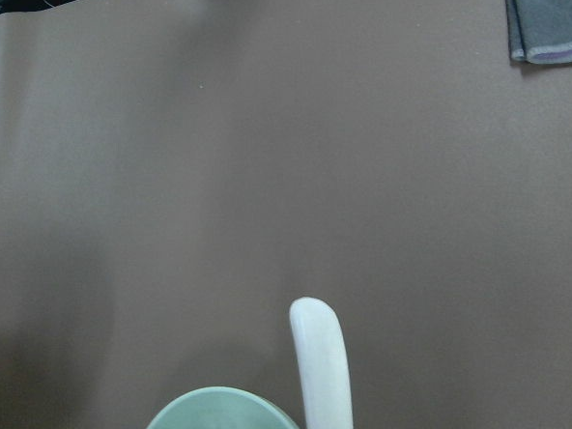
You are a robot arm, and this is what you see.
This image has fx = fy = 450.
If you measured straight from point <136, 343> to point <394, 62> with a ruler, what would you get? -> 32.8 cm
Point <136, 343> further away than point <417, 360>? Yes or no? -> yes
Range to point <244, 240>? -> 38.1 cm
